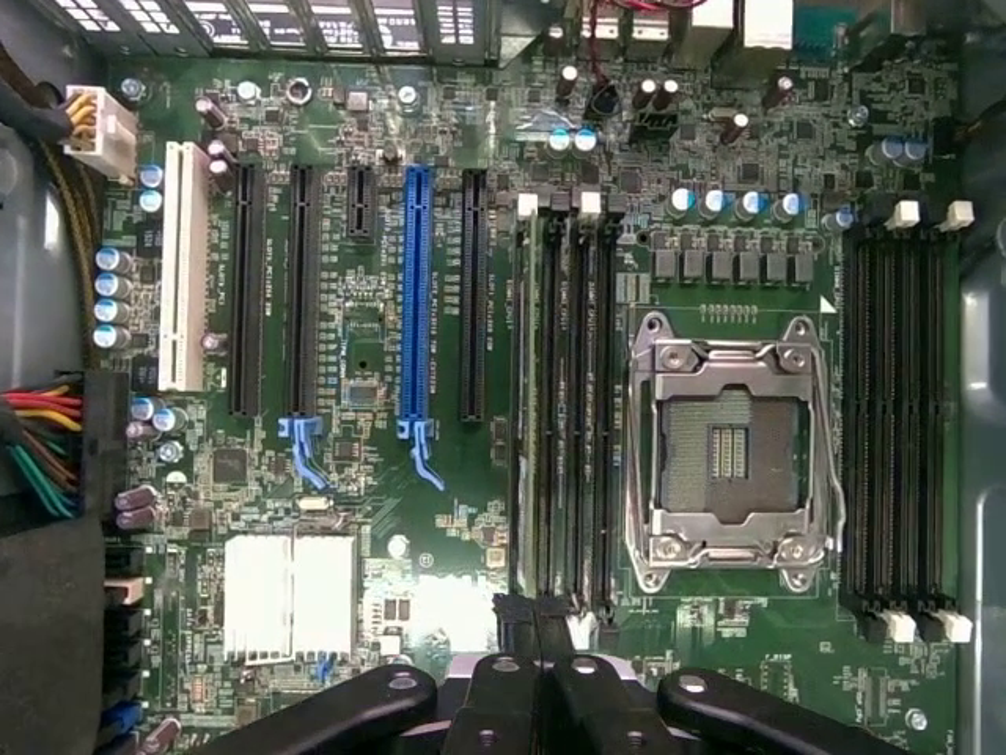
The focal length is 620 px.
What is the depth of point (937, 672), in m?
0.234
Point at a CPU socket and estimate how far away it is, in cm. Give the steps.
Location: (731, 475)
Endpoints: (734, 342), (734, 567)
Size in pixels = 567 - 342 = 225 px
Real size: about 8.3 cm
Depth = focal length * real size / size in pixels = 620 * 8.3 / 225 = 22.9 cm
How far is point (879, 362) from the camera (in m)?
0.231
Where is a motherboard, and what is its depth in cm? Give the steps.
Location: (568, 326)
Endpoints: (132, 386), (956, 389)
Size in pixels = sqrt((956 - 132)^2 + (389 - 386)^2) = 824 px
Real size: about 30.8 cm
Depth = focal length * real size / size in pixels = 620 * 30.8 / 824 = 23.2 cm
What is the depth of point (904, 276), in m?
0.231
